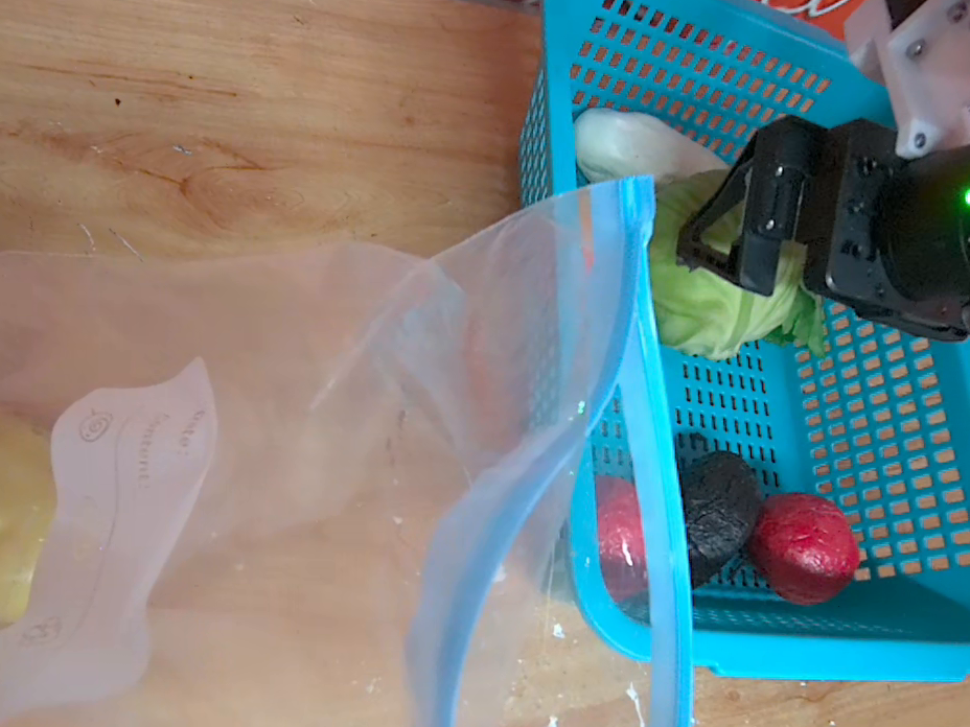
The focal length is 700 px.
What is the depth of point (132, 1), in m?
0.390
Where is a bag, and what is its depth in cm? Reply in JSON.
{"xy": [46, 690], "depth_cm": 28.4}
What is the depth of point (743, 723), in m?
0.395
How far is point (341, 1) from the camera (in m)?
0.444
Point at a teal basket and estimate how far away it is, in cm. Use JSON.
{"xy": [861, 425], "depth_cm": 43.5}
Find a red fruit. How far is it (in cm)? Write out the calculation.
Location: (799, 546)
Endpoints: (782, 597), (827, 499)
Span in pixels = sqrt((827 - 782)**2 + (597 - 499)**2) = 108 px
Actual span ~ 5.6 cm
Distance = focal length * actual span / span in pixels = 700 * 5.6 / 108 = 36.3 cm
